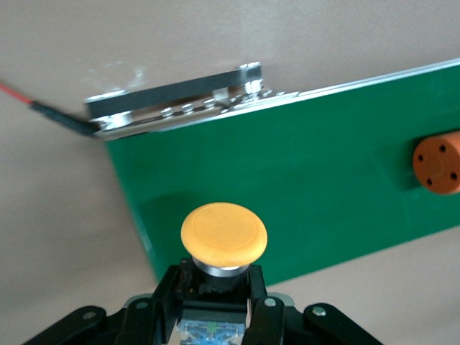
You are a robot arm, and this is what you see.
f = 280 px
(1) At a constant speed, which of the orange cylinder @ (436, 154) or the yellow-capped button @ (224, 235) would the camera reach sooner if heading straight for it?
Solution: the yellow-capped button
(2) Suppose you tipped the photo onto its side so its top edge faced right. Which of the yellow-capped button @ (224, 235) or the orange cylinder @ (436, 154) would sit nearer the left edge?
Solution: the yellow-capped button
(3) For which would a laser rangefinder at the camera measure a shorter light flight time: the orange cylinder @ (436, 154) or the yellow-capped button @ (224, 235)?
Solution: the yellow-capped button
(4) As a shutter curtain closes across the frame starting from the right, which is hidden last, the yellow-capped button @ (224, 235) or the orange cylinder @ (436, 154)?
Solution: the yellow-capped button
(5) Which way would a fan aimed from the orange cylinder @ (436, 154) at the yellow-capped button @ (224, 235) push the air, right or left as seen by the camera?
Solution: left
